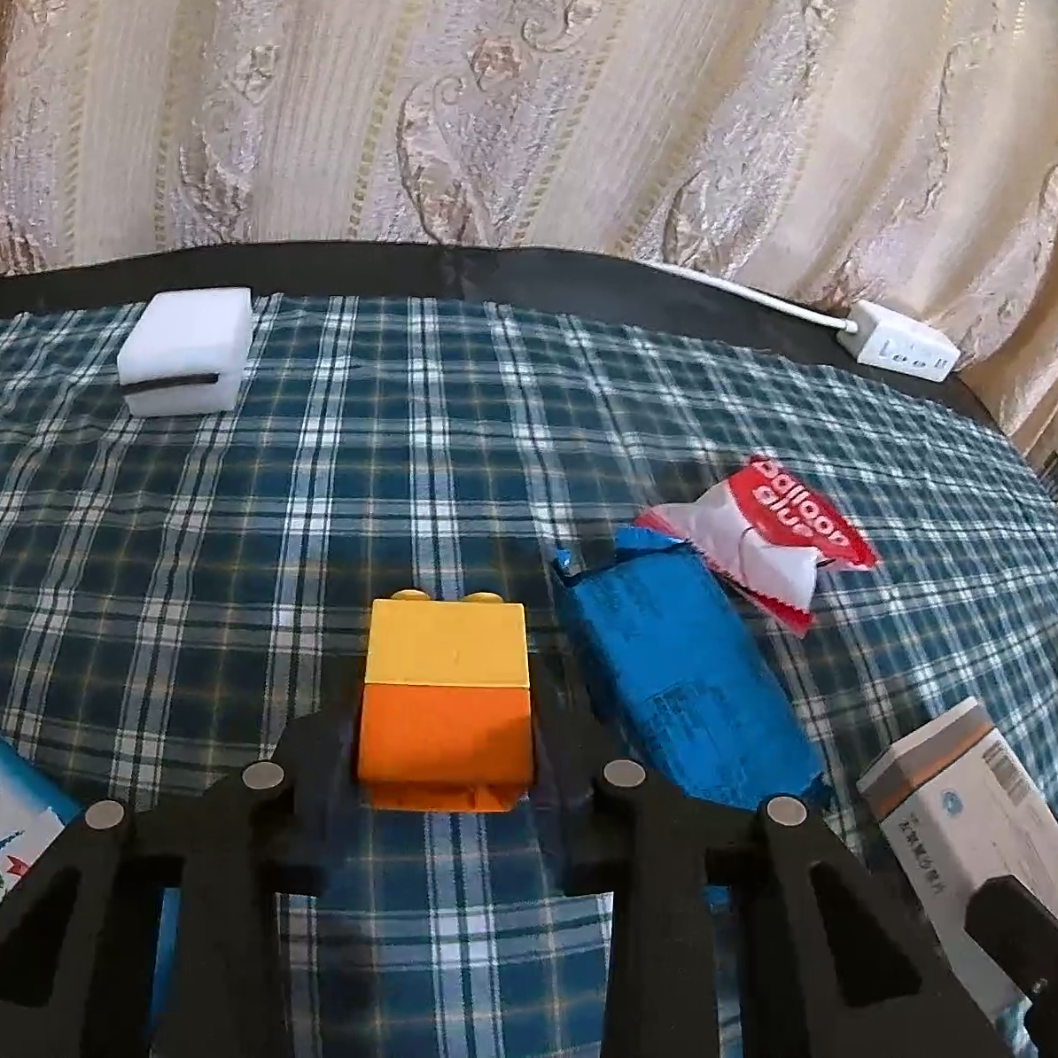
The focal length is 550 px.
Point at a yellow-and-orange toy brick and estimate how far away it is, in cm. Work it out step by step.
Pixel: (447, 735)
Edges: (363, 698), (529, 705)
Span in pixels = √((529 - 363)² + (705 - 698)²) = 166 px
Physical span ≈ 3.1 cm
Depth = focal length × physical span / span in pixels = 550 × 3.1 / 166 = 10.3 cm
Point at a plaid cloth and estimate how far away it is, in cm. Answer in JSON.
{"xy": [73, 579], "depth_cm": 13.6}
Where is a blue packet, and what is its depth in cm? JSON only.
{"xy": [673, 667], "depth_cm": 12.0}
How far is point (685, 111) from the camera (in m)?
0.221
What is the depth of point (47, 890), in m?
0.044
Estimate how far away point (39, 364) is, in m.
0.198
